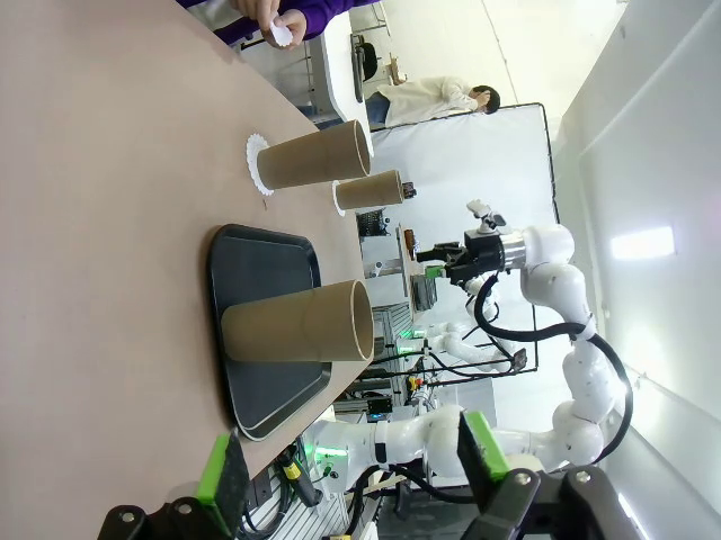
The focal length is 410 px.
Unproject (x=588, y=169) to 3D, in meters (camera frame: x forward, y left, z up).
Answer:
(3.418, -2.279, 1.063)

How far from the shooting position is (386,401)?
243.9 centimetres

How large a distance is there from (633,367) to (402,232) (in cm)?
216.5

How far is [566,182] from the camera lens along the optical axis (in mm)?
3589

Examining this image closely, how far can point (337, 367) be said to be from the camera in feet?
2.725

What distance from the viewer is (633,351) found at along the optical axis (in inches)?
105.84

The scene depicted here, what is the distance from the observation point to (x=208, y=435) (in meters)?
0.381

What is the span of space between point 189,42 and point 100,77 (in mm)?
184

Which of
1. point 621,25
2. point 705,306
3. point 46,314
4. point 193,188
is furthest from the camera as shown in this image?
point 621,25

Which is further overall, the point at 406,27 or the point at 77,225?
the point at 406,27

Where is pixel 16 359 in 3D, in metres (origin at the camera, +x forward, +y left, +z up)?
(0.190, 0.211, -0.050)

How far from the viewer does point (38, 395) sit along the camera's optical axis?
0.663ft

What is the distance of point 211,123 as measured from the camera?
1.533 ft

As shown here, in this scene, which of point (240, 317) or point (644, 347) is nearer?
point (240, 317)

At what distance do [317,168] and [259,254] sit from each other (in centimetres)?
14.7

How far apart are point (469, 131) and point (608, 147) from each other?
1269 mm

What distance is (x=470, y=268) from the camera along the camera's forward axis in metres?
0.789

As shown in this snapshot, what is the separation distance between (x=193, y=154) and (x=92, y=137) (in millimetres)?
154

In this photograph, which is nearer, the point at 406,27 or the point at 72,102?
the point at 72,102

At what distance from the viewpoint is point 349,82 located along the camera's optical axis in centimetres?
143.8

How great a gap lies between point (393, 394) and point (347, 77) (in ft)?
5.977

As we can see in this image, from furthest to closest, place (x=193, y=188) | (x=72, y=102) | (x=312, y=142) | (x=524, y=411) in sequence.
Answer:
(x=524, y=411)
(x=312, y=142)
(x=193, y=188)
(x=72, y=102)

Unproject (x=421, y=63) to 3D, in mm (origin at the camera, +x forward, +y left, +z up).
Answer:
(3703, -693, 2176)
